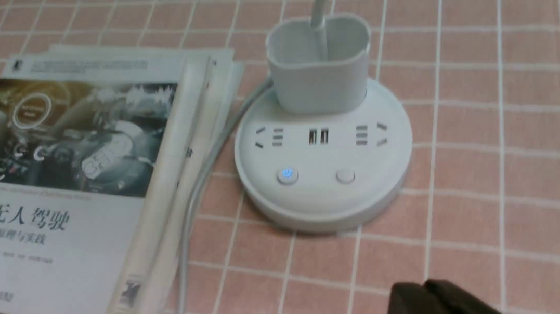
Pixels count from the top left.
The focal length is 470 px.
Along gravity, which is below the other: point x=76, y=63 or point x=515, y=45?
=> It's point x=515, y=45.
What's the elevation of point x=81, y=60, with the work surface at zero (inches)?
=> It's 0.9 inches up.
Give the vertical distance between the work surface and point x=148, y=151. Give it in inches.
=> Its height is 1.3 inches.
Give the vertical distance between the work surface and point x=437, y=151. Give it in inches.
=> Its height is 0.0 inches.
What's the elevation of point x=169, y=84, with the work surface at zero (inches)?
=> It's 1.3 inches up.
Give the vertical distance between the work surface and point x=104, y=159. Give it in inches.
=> It's 1.3 inches up.
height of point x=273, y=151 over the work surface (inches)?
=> It's 1.1 inches up.
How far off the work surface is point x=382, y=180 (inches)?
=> Its height is 1.1 inches.
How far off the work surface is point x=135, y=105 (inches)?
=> Its height is 1.3 inches.
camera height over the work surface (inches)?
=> It's 13.5 inches up.
